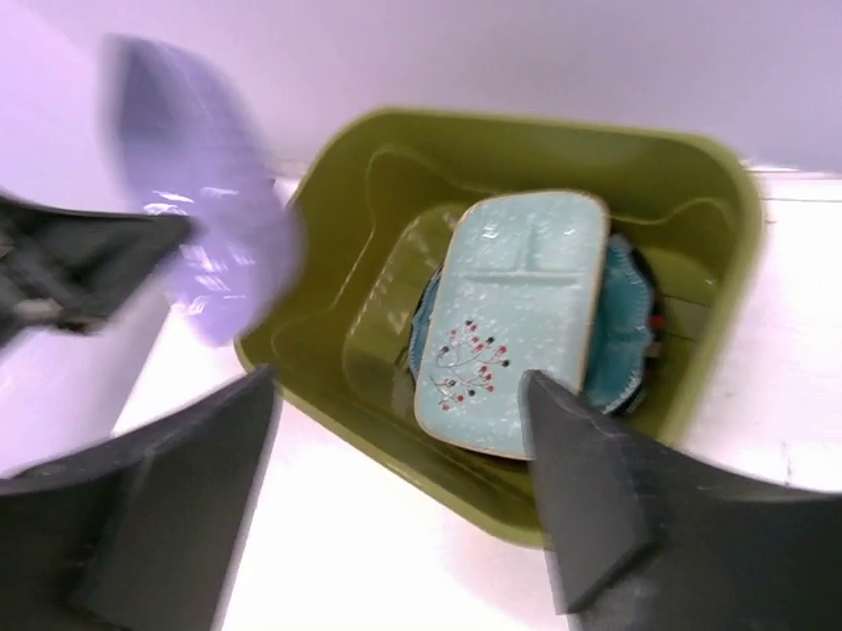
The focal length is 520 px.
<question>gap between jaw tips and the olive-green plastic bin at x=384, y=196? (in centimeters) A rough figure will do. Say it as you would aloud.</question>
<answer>Forty-three centimetres</answer>
